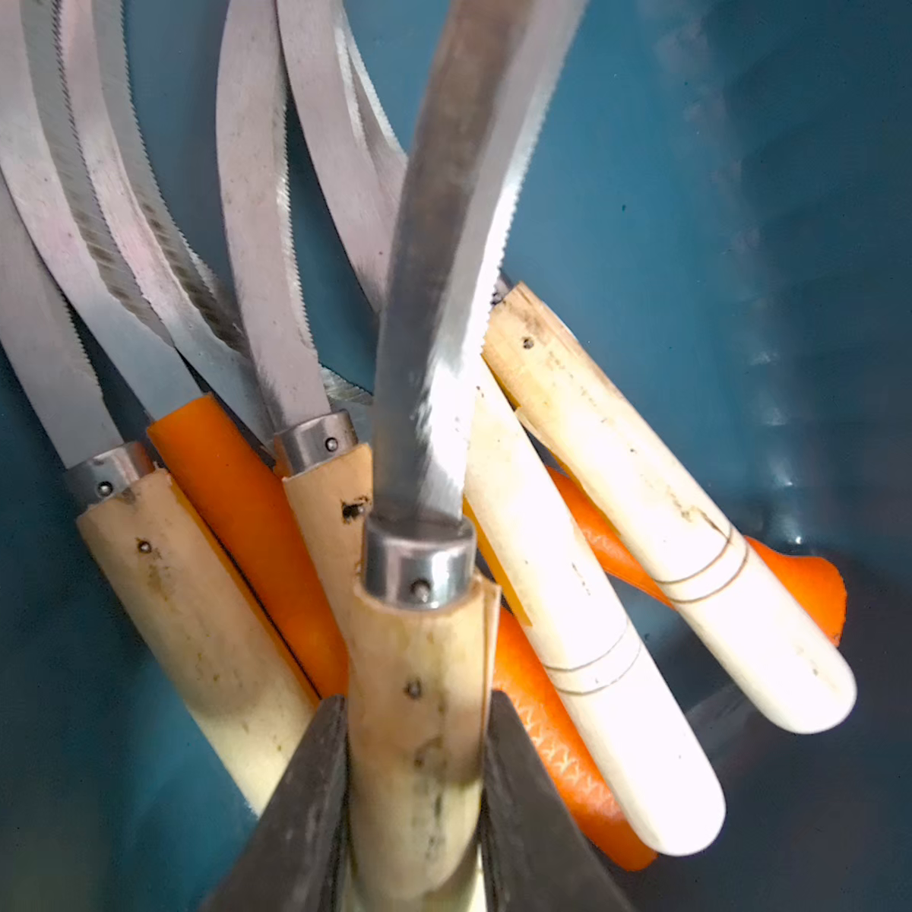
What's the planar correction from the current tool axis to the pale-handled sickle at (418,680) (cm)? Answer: Right by 0.1 centimeters, up by 3.4 centimeters
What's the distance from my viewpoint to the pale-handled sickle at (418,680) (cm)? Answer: About 6.4 centimeters
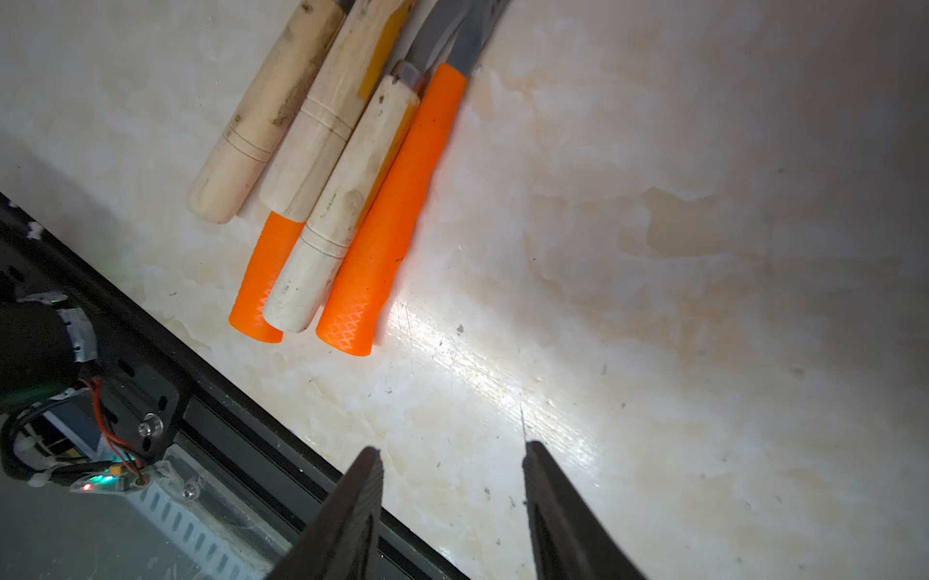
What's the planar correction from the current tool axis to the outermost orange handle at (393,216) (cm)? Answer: Left by 3.3 centimeters, up by 4.1 centimeters
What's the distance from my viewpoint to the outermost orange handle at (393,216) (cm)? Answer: About 16.8 centimeters
